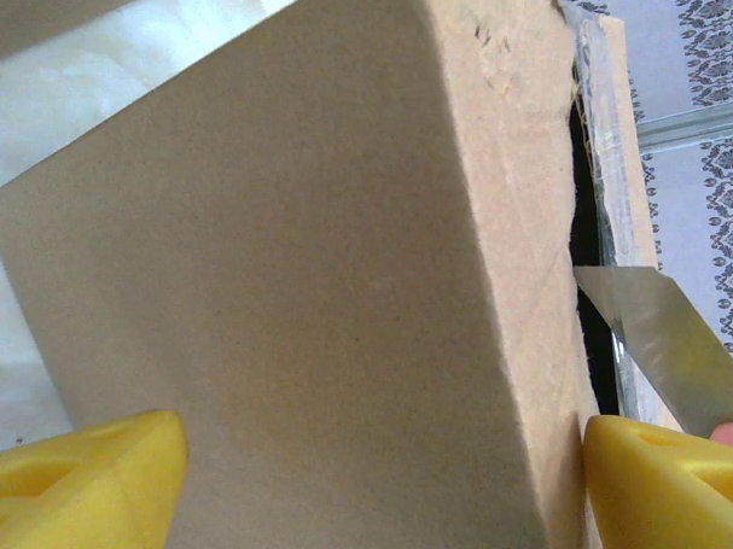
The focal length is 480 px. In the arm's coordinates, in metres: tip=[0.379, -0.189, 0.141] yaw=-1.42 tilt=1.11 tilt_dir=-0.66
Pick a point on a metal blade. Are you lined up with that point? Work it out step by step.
Metal blade: at (621, 290)
Going straight down, the gripper lands at: (382, 436)
Gap right in the image ≈ 0.037 m
Gap up in the image ≈ 0.031 m
Image right, in the arm's axes = (cos(yaw), sin(yaw)) = (cos(-1.42), sin(-1.42)) = (0.150, -0.989)
Image up, in the arm's axes = (-sin(yaw), cos(yaw)) = (0.989, 0.150)
Move = gap right × image right + gap up × image up = 0.037 × (0.150, -0.989) + 0.031 × (0.989, 0.150) = (0.036, -0.032) m
New position = tip + move = (0.379, -0.189) + (0.036, -0.032) = (0.415, -0.221) m
Distance to move = √(0.036² + (-0.032)²) = 0.048 m
Lined up (within 0.02 m)? 0.048 ≥ 0.02, so no
